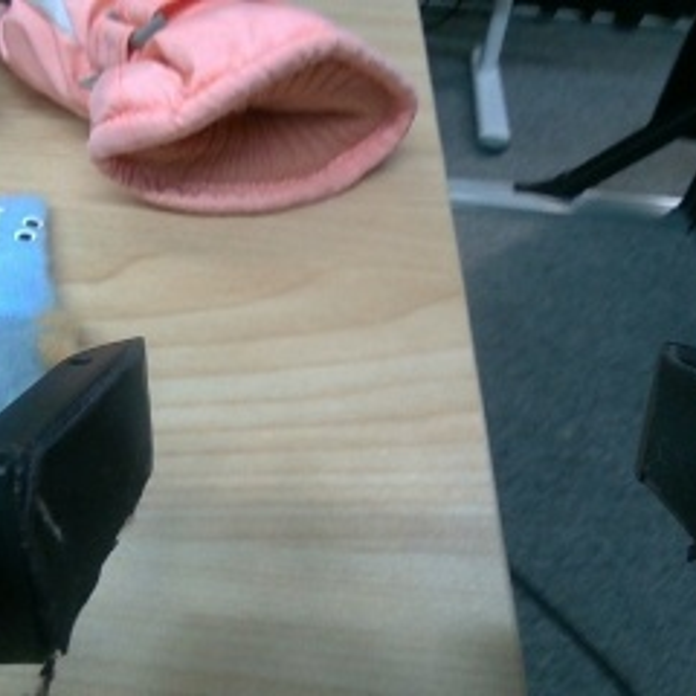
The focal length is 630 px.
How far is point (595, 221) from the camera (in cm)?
129.1
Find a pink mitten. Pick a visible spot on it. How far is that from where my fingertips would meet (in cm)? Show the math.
Where the fingertips would meet: at (382, 384), depth ≈ 11.2 cm
Pink mitten: at (250, 137), depth ≈ 20.4 cm
Ahead = object depth − fingertip depth = 20.4 − 11.2 = 9.2 cm
Right of the fingertips ≈ -3.5 cm
Down from the fingertips ≈ -7.4 cm
Total distance = √(ahead² + right² + down²) = √(9.2² + (-3.5)² + (-7.4)²) = 12.3 cm
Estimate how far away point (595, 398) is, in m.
0.98
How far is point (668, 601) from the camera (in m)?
0.77
